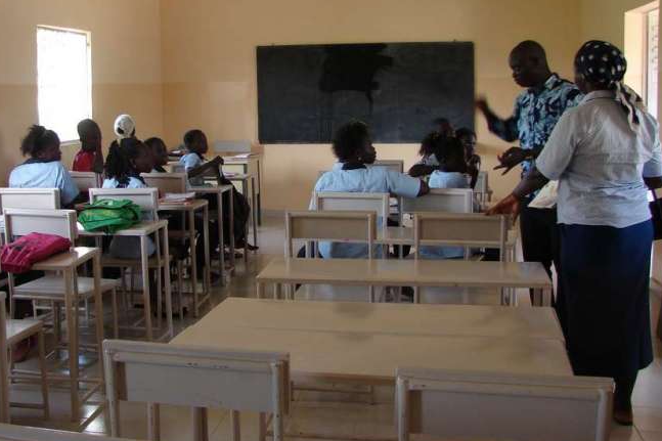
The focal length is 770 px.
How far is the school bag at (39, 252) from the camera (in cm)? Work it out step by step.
Edges: (1, 270), (66, 238)
Real size ≈ 31.3 cm
Size in the image = √((66 − 1)² + (270 − 238)²) = 72 px
Depth = focal length × real size ÷ size in the image = 770 × 31.3 ÷ 72 = 334.7 cm
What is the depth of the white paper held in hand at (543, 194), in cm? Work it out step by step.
Edges: (529, 203), (556, 203)
Real size ≈ 11.6 cm
Size in the image = 556 − 529 = 27 px
Depth = focal length × real size ÷ size in the image = 770 × 11.6 ÷ 27 = 330.8 cm
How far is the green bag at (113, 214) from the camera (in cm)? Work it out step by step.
Edges: (77, 216), (141, 216)
Real size ≈ 33.4 cm
Size in the image = 141 − 77 = 64 px
Depth = focal length × real size ÷ size in the image = 770 × 33.4 ÷ 64 = 401.8 cm
